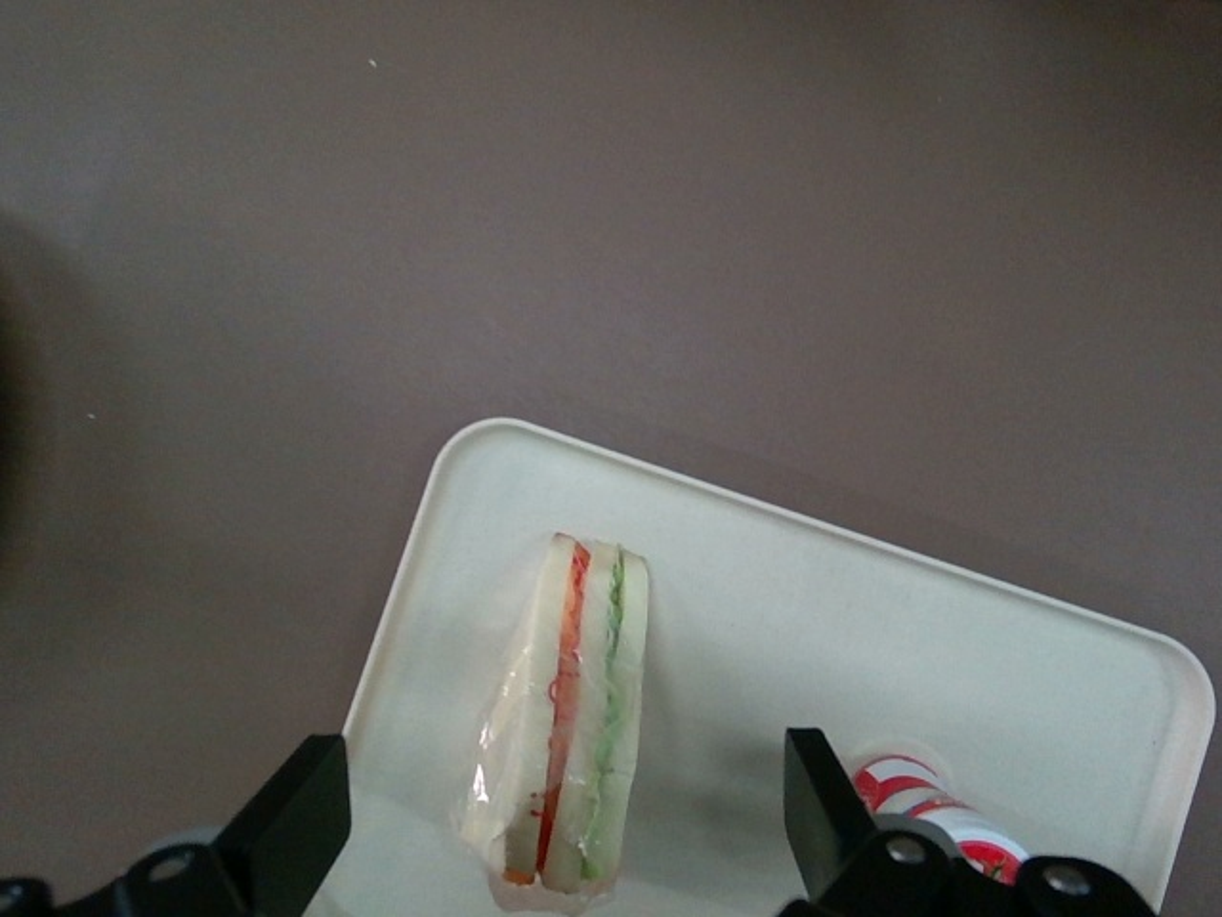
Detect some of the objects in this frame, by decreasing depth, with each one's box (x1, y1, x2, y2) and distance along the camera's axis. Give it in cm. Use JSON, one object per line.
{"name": "white plastic tray", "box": [309, 420, 1214, 917], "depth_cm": 34.6}
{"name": "red and white bottle", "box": [853, 755, 1029, 885], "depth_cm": 31.3}
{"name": "wrapped sandwich", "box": [460, 535, 649, 913], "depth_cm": 26.2}

